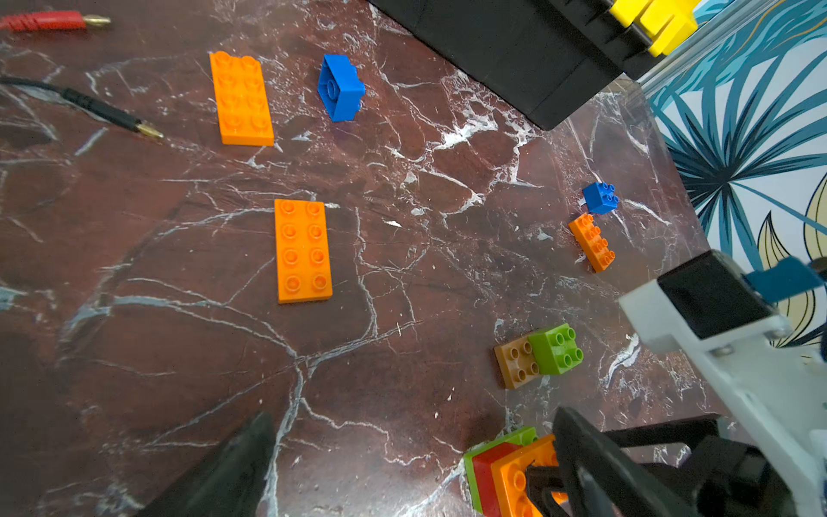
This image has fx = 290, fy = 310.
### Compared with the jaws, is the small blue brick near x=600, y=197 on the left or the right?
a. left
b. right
b. right

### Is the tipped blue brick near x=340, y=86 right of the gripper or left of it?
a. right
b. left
b. left

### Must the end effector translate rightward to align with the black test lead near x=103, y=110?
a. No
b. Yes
a. No

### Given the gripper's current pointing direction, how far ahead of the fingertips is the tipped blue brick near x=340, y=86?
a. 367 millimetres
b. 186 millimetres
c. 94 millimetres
b. 186 millimetres

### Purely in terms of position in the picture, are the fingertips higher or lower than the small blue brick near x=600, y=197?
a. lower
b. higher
a. lower

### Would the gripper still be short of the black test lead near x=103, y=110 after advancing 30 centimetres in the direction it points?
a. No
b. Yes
a. No

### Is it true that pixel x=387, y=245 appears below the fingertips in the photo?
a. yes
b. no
b. no

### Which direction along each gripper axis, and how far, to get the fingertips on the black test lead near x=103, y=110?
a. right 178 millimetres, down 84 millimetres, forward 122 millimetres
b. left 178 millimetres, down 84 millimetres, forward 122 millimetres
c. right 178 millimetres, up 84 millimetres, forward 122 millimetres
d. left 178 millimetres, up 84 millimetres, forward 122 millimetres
d. left 178 millimetres, up 84 millimetres, forward 122 millimetres

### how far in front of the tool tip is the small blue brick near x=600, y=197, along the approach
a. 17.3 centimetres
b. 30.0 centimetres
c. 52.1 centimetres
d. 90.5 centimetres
b. 30.0 centimetres

